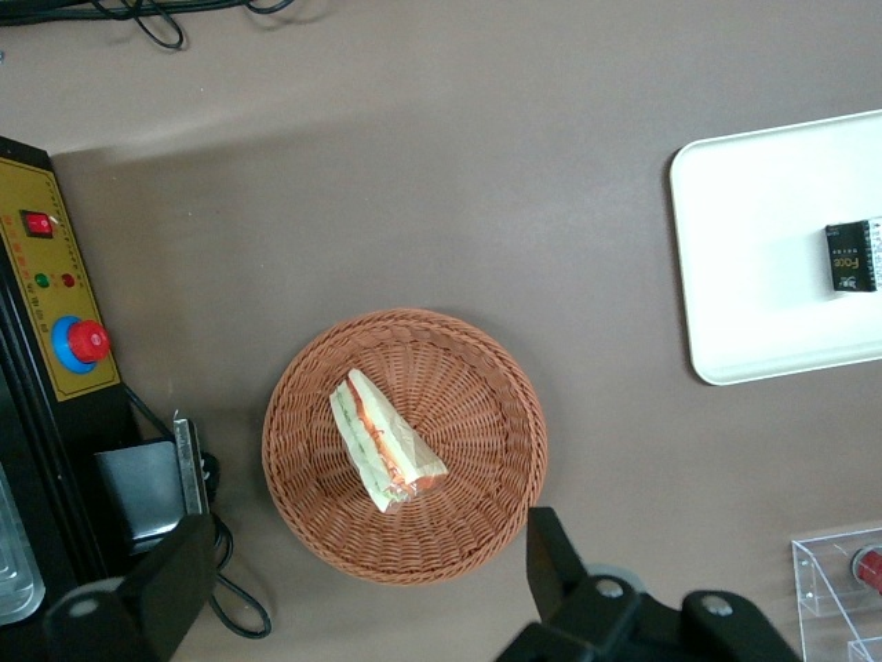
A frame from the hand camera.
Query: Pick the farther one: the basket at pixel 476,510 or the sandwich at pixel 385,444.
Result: The farther one is the basket.
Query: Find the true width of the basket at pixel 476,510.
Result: Around 29.0 cm across.
